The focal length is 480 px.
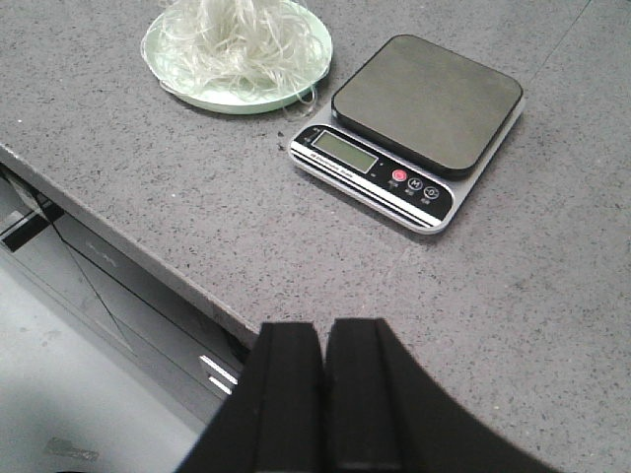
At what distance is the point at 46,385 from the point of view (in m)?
1.158

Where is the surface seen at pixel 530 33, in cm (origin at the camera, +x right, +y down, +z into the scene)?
(25.3, -22.1, 56.7)

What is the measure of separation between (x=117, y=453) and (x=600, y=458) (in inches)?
41.35

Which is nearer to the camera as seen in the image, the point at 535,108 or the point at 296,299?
the point at 296,299

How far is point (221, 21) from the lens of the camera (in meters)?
0.434

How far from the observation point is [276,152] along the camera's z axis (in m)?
0.429

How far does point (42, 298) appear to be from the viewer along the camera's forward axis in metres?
1.283

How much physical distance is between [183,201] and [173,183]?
0.021 meters

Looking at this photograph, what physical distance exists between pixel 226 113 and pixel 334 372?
1.294 ft

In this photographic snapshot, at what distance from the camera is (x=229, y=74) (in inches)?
17.57

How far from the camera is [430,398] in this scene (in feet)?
0.262

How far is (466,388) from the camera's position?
1.049 feet

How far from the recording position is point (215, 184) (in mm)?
403

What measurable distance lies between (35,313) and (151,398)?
39.4 cm

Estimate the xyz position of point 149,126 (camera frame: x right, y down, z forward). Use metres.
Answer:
(-0.146, -0.088, 0.437)

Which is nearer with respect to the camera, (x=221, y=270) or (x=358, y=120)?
(x=221, y=270)

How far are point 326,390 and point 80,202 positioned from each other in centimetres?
35.0

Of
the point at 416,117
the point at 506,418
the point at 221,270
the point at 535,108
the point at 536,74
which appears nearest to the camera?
the point at 506,418

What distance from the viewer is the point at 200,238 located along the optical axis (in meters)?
0.371

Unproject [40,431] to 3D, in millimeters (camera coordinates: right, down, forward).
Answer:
(-610, 463, 1099)

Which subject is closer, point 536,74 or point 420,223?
point 420,223

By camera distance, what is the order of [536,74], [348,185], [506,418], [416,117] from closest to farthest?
[506,418] → [348,185] → [416,117] → [536,74]

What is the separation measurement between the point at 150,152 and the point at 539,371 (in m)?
0.345
